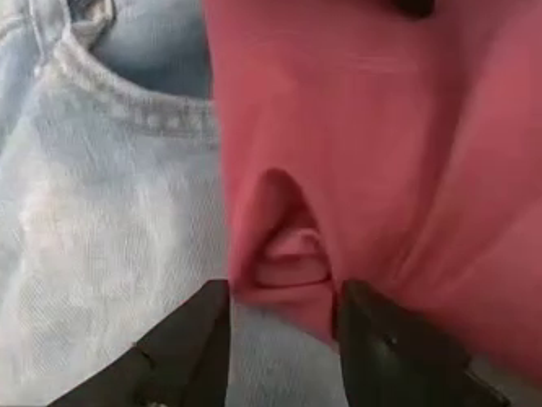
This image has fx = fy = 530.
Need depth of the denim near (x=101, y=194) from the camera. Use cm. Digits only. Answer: 13.2
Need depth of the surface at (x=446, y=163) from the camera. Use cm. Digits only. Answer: 11.7
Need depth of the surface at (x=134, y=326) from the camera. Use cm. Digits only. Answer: 11.8
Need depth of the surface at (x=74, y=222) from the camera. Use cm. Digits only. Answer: 13.3
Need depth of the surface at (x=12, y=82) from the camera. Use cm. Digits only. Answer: 15.4
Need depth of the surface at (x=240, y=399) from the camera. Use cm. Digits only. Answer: 10.6
